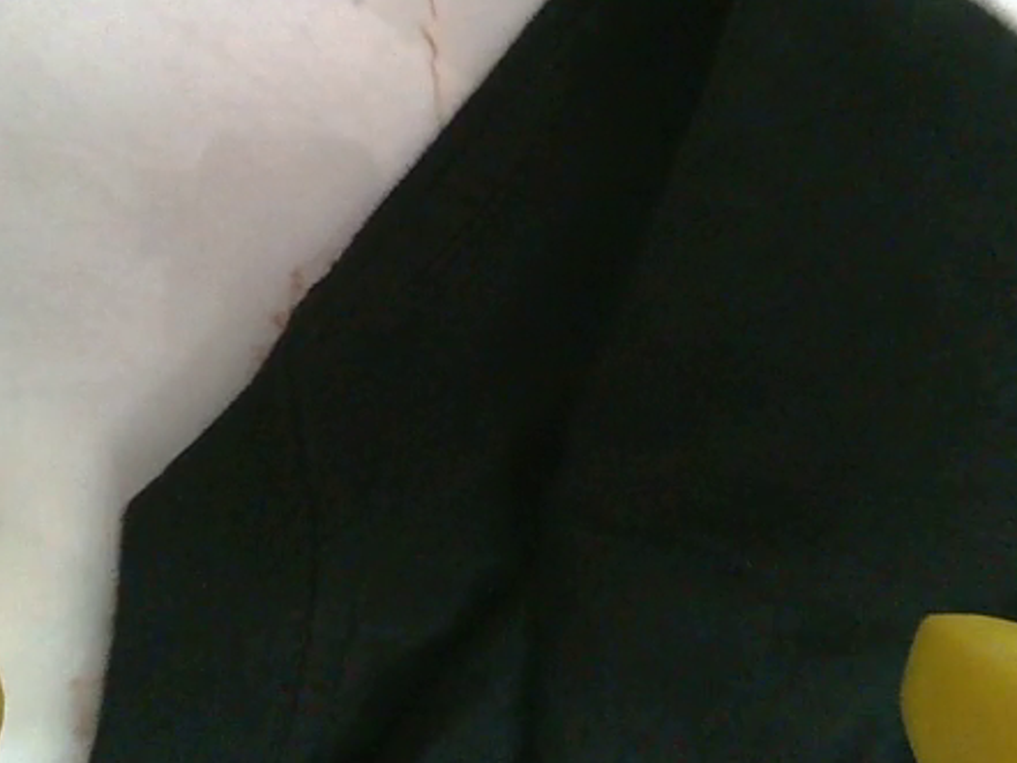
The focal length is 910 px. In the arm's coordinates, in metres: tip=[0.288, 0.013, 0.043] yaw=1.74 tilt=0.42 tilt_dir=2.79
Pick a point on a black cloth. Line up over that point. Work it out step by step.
Black cloth: at (743, 351)
Spot straight below the gripper: (408, 583)
Error right in the image ≈ 0.046 m
Error up in the image ≈ 0.029 m
Image right, in the arm's axes = (cos(yaw), sin(yaw)) = (cos(1.74), sin(1.74)) = (-0.168, 0.986)
Image up, in the arm's axes = (-sin(yaw), cos(yaw)) = (-0.986, -0.168)
Move = error right × image right + error up × image up = 0.046 × (-0.168, 0.986) + 0.029 × (-0.986, -0.168) = (-0.036, 0.040) m
New position = tip + move = (0.288, 0.013) + (-0.036, 0.040) = (0.252, 0.053) m
Length of the move = √((-0.036)² + 0.040²) = 0.054 m
Lined up to begin with (within 0.02 m)? 0.054 ≥ 0.02, so no
